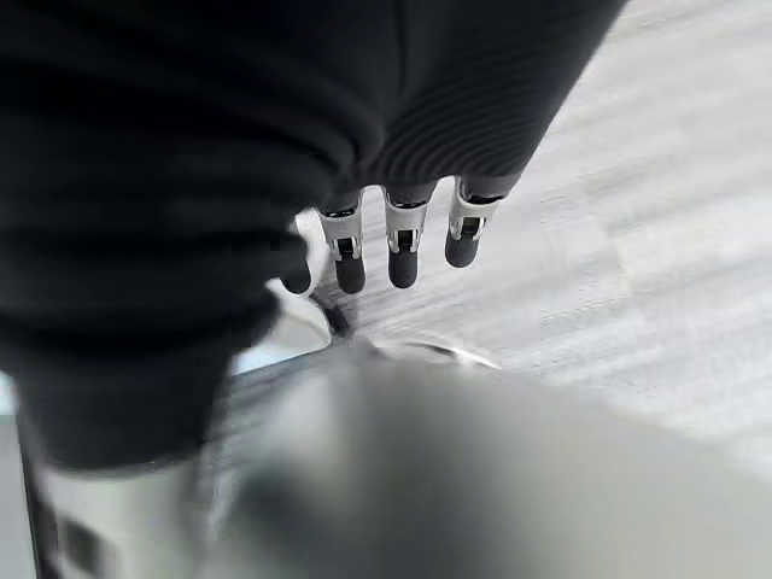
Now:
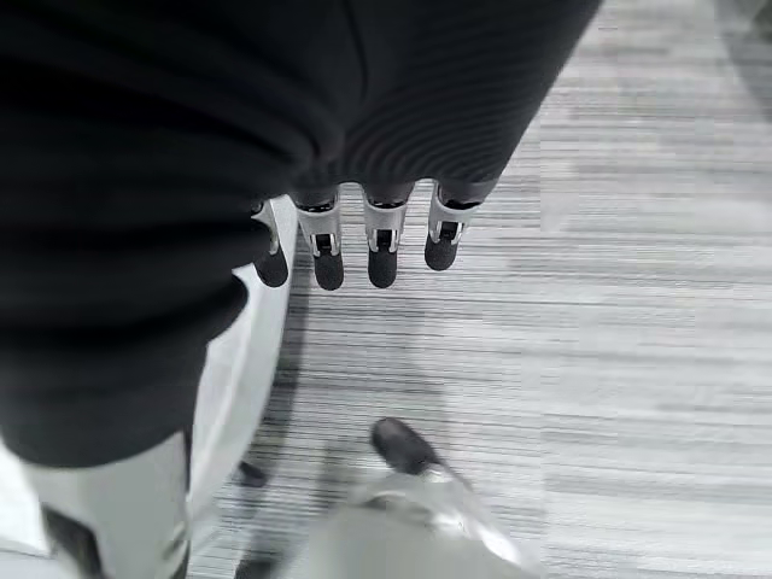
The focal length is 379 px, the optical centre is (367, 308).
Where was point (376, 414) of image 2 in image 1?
hidden
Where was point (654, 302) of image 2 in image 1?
[705, 48]
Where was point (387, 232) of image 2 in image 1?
on the gripper
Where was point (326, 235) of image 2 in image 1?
on the gripper
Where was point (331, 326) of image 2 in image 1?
hidden
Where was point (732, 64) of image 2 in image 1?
out of view
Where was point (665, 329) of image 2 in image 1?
[725, 70]
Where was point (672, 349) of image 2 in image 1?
[738, 85]
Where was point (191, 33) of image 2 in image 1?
on the gripper
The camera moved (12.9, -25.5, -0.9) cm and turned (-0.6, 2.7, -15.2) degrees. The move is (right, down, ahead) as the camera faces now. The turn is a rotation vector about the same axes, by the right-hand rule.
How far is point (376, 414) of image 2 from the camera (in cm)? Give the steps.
In image 1: hidden, so can't triangulate
Depth ~ 62.7 cm
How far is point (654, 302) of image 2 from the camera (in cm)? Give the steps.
In image 1: (705, 48)
Lens distortion: small
With the camera's turn undone = (705, 48) rotated by (0.6, -2.7, 15.2) degrees = (730, 146)
Disparity in y = 146 - 302 = -156 px
Pixels from centre = 146 - 308 = -162 px
Depth = (focal length * move down - pixels from centre * move ahead) / disparity = (379 * (-25.5) - (-162) * (-0.9)) / (-156) = (-9664.5 - 145.8) / (-156) = -9810.3 / (-156) = 62.9 cm
